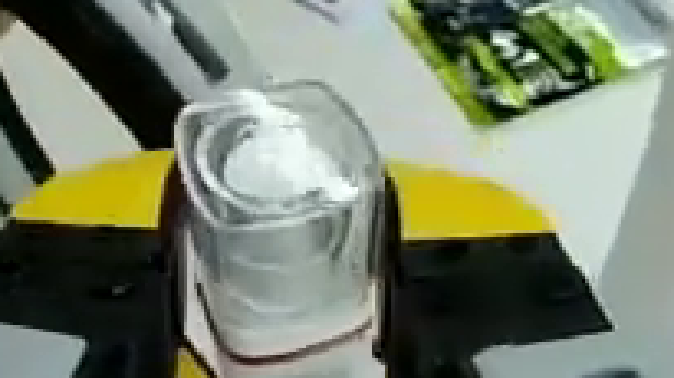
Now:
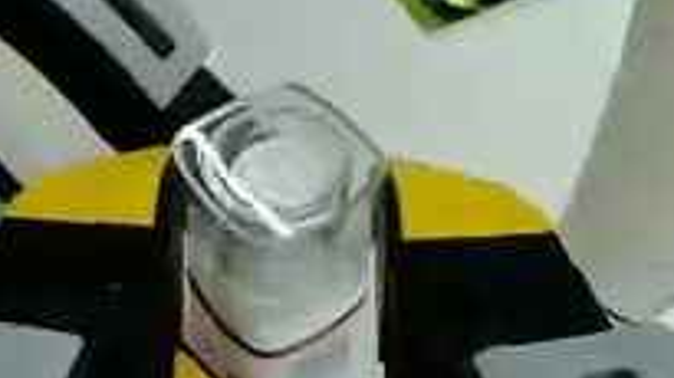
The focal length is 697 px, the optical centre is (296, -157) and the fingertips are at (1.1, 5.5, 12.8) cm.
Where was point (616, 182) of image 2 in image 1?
[633, 277]
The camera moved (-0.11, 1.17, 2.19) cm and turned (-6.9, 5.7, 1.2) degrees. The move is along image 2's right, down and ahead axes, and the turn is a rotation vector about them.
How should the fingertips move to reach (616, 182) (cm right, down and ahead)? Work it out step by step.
Match in image 1: (633, 277)
Lens distortion: too large to triangulate
Estimated depth ≈ 13.5 cm
Right of the camera ≈ 7.4 cm
Down from the camera ≈ 7.8 cm
Offset = (right, down, depth) − fingertips = (7.4, 7.8, 13.5) − (1.1, 5.5, 12.8) = (6.3, 2.3, 0.7) cm
Is that point where the fingertips would close? no
